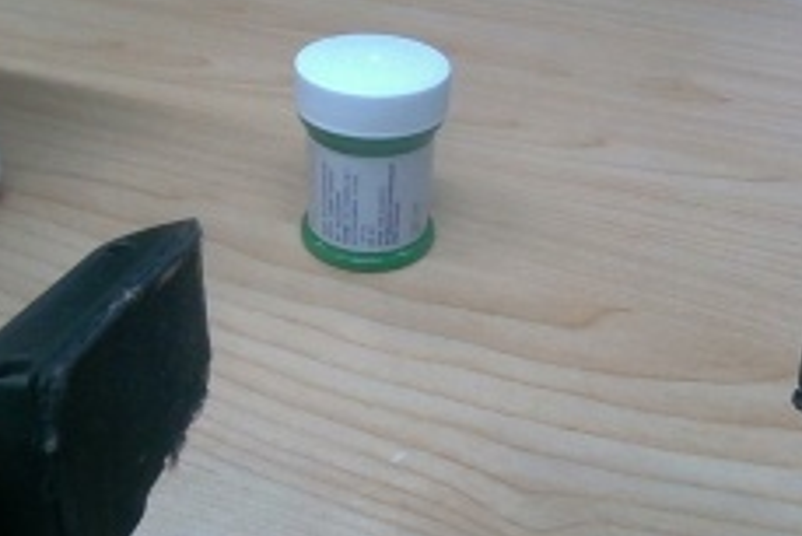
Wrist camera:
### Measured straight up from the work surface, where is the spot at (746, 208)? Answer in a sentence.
Its height is 0.0 in.

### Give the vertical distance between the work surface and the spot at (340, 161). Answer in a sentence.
Its height is 1.3 in.

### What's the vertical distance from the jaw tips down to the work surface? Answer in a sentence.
The tips are 2.6 in up.

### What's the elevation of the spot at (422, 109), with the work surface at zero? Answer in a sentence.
It's 1.9 in up.

